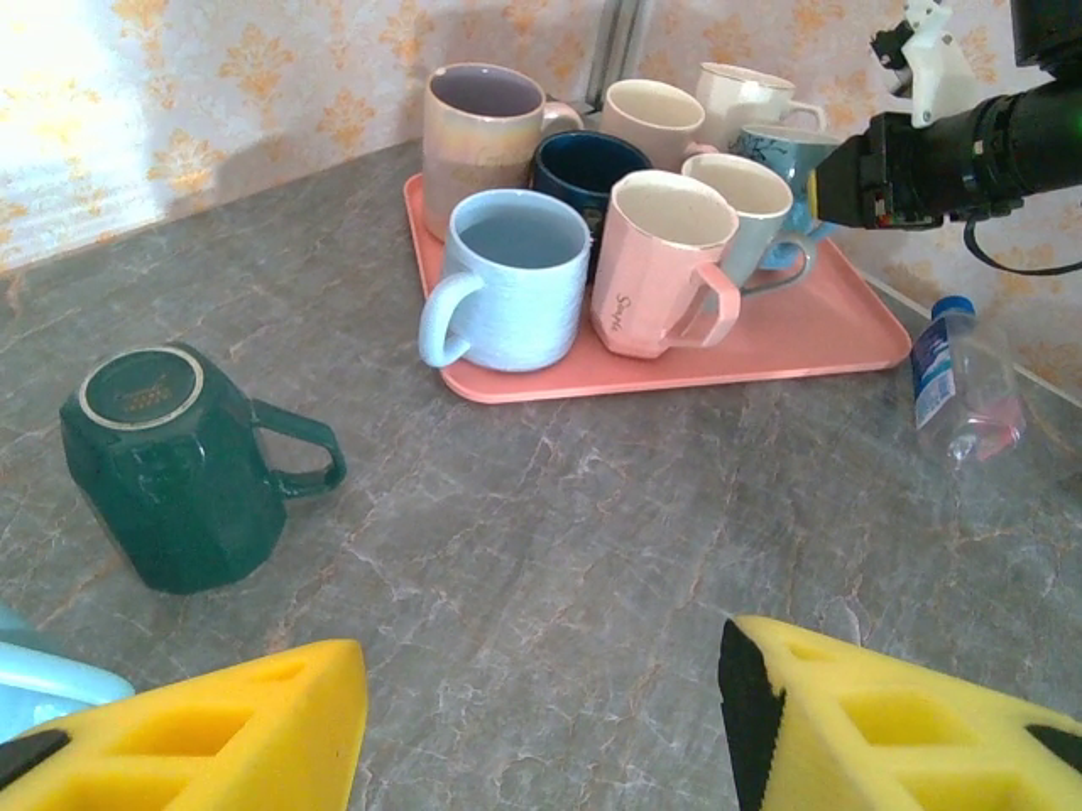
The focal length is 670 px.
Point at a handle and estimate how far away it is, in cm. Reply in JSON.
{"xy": [442, 347], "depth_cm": 41.0}
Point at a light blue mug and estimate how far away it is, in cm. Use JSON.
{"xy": [504, 303], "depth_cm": 41.3}
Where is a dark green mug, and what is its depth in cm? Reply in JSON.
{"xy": [163, 448], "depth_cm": 26.5}
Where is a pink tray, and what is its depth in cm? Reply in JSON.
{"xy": [824, 325], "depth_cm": 54.6}
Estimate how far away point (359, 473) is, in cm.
39.4
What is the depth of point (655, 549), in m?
0.389
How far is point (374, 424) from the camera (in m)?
0.418
